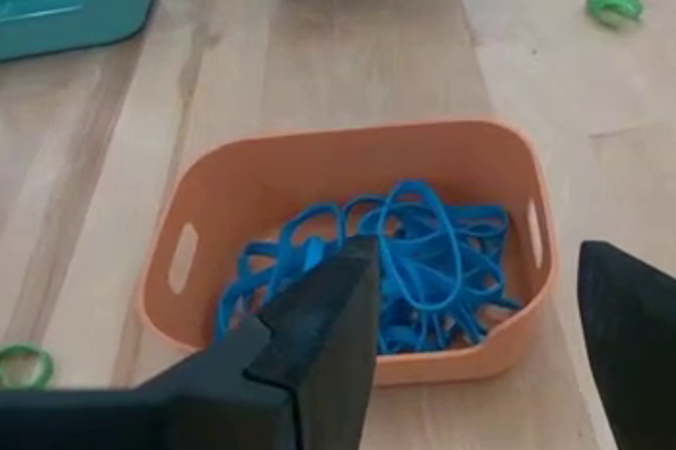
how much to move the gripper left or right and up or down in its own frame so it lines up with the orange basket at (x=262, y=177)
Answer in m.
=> left: 0.088, then down: 0.058
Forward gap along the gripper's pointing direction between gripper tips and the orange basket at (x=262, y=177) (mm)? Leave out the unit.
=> 176
